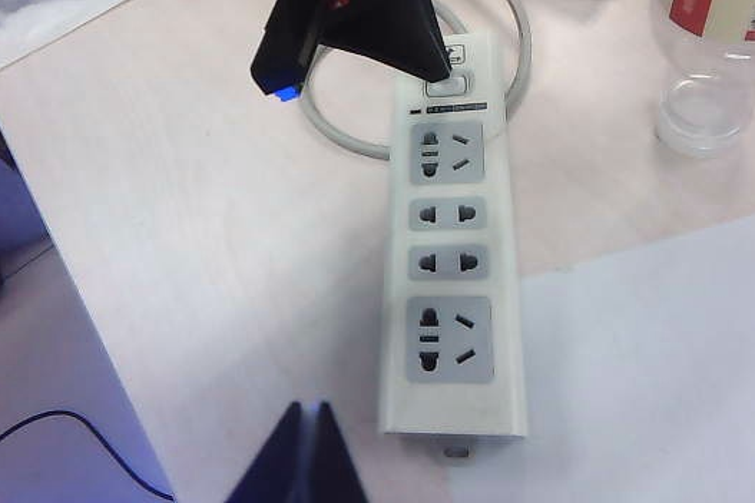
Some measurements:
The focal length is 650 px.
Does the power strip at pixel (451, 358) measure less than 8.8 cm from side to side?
yes
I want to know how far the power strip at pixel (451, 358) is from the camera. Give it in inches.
10.1 in
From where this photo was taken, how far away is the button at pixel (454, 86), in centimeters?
32.5 cm
